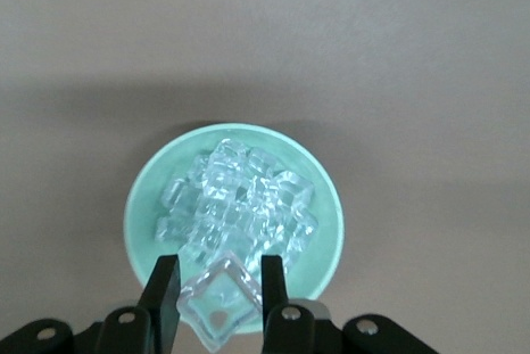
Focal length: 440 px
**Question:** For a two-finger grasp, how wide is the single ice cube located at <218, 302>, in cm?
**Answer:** 3.2 centimeters

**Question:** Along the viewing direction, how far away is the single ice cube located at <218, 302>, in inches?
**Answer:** 7.3 inches

